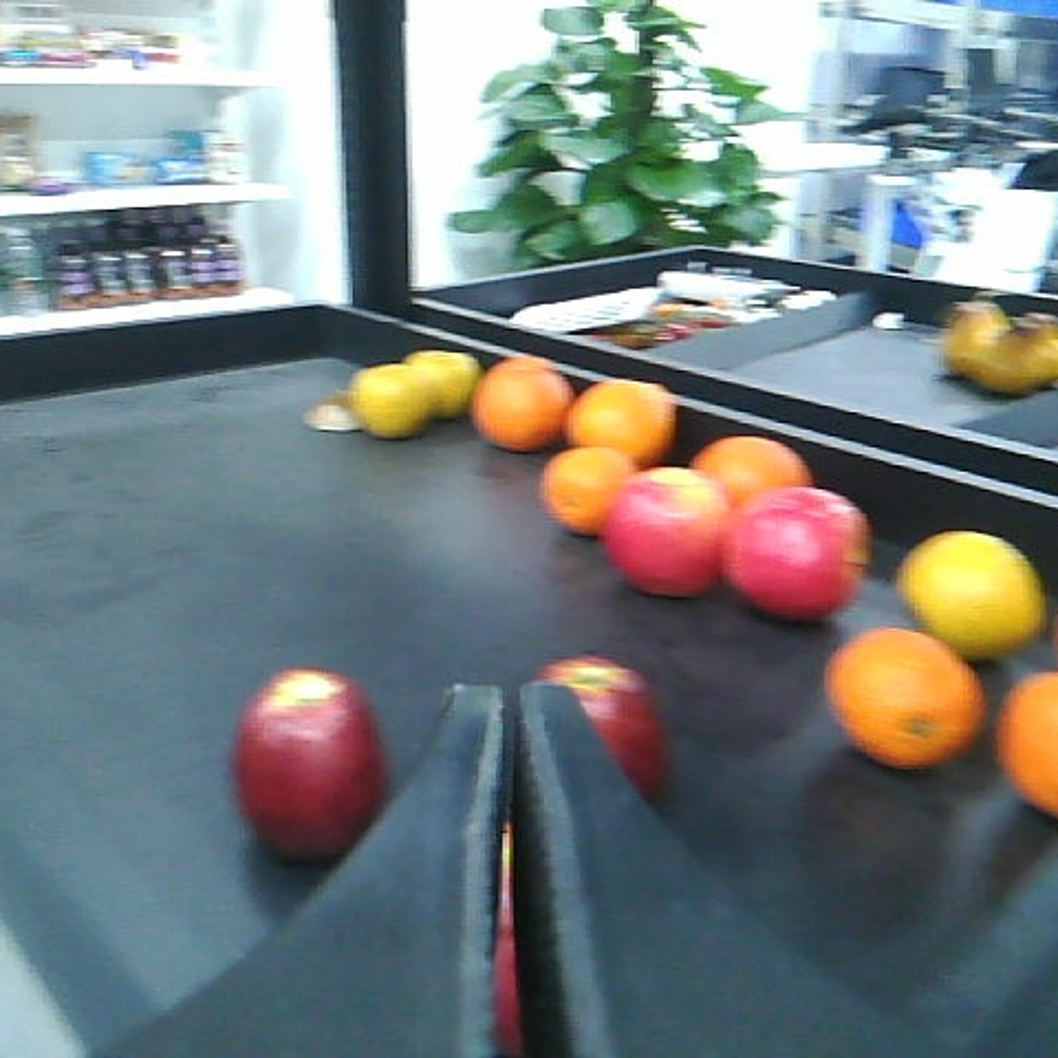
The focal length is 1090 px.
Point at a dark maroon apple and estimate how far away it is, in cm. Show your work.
Pixel: (613, 695)
Opposite edges: (575, 658), (667, 764)
Size in the image = sqrt((667 - 575)**2 + (764 - 658)**2) = 140 px
True size ~ 6.9 cm
Distance = focal length * true size / size in the image = 1090 * 6.9 / 140 = 53.7 cm
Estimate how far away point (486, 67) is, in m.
3.012
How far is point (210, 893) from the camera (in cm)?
50.8
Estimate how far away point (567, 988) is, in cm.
6.9
